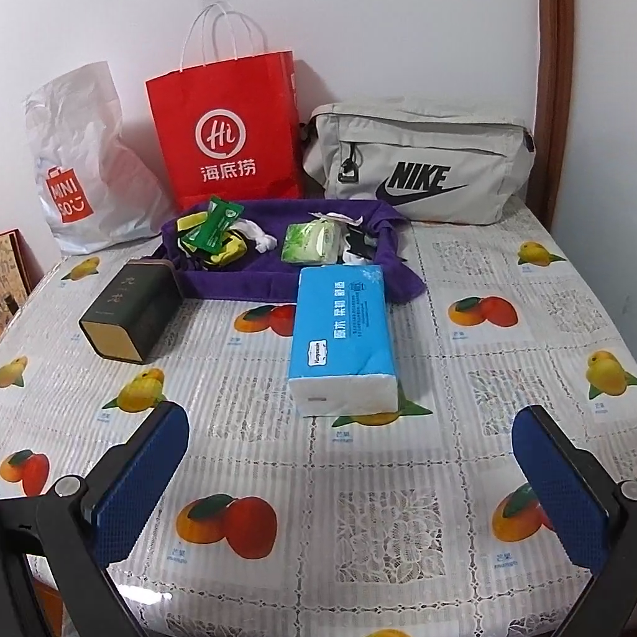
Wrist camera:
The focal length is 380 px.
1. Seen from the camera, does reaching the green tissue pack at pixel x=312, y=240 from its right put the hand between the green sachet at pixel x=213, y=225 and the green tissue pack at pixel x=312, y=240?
no
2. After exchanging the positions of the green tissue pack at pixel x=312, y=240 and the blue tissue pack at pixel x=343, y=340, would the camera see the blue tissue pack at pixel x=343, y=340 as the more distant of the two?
yes
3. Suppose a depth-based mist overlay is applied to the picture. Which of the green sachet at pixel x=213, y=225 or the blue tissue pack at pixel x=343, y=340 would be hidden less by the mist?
the blue tissue pack
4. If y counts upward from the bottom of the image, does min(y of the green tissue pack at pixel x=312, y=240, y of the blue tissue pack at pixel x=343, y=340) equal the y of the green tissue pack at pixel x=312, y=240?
no
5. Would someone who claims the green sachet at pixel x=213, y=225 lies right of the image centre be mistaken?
yes
